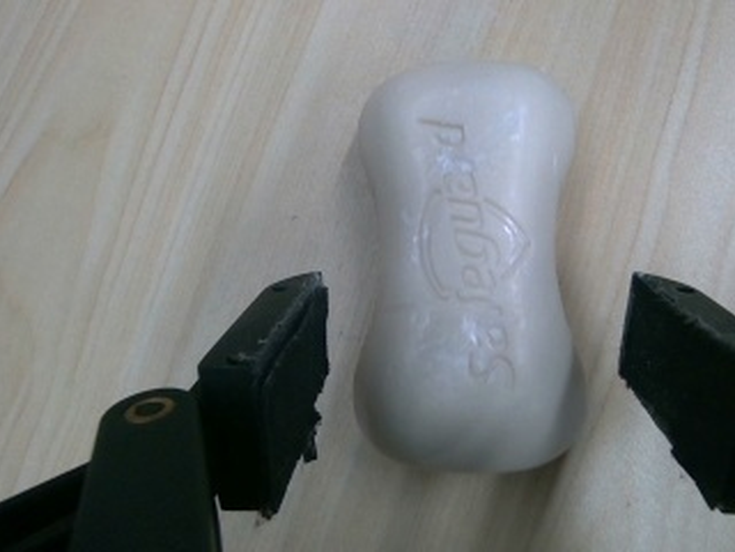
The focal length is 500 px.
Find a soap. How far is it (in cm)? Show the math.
Pixel: (467, 265)
Edge pixels: (468, 63), (468, 470)
Apparent span = 470 - 63 = 407 px
True span ~ 8.9 cm
Depth = focal length * true span / apparent span = 500 * 8.9 / 407 = 10.9 cm
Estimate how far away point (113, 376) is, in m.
0.138
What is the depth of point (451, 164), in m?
0.105
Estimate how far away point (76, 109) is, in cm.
14.9
